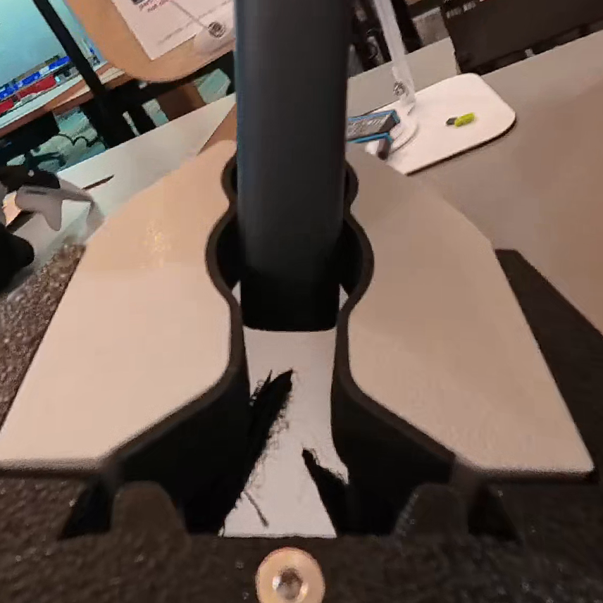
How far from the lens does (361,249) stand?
0.312ft

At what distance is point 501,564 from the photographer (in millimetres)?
58

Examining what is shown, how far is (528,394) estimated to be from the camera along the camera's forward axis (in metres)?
0.076

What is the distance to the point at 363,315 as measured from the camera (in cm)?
8.4

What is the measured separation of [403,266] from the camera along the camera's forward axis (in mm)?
92

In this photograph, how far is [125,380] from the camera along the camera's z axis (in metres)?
0.074
